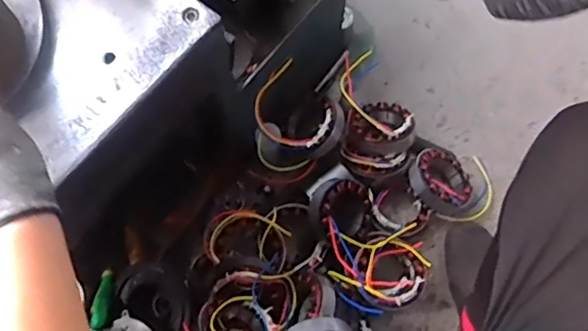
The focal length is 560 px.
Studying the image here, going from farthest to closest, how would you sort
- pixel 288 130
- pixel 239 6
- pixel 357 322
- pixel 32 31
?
pixel 288 130 → pixel 357 322 → pixel 239 6 → pixel 32 31

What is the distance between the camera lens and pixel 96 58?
2.054 ft

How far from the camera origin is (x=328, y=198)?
91.2 cm

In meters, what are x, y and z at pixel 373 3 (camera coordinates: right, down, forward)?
(0.163, -0.331, 1.145)

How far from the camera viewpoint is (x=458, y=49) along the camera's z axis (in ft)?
3.775

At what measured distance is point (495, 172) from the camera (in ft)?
3.377

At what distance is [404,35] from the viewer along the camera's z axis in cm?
116.0

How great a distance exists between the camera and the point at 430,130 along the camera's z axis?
1.062 m

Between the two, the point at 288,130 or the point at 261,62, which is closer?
the point at 261,62

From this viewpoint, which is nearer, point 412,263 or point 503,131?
point 412,263

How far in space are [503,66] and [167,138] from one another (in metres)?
0.679

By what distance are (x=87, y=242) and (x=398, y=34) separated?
2.370ft

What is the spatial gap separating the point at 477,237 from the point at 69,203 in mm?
662

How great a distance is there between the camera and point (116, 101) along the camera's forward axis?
60.3cm

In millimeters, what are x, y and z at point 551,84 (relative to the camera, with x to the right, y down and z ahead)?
(492, -153, 1070)

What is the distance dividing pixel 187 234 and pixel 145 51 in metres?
0.417

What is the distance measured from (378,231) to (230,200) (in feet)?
0.887

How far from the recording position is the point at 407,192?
100.5 cm

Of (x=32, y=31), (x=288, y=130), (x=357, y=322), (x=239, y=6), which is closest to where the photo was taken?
(x=32, y=31)

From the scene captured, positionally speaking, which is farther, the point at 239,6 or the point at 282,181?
the point at 282,181

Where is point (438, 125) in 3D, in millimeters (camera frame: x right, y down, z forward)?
(276, -77, 1074)

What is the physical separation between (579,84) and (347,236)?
0.560 m

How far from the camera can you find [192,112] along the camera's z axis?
38.49 inches
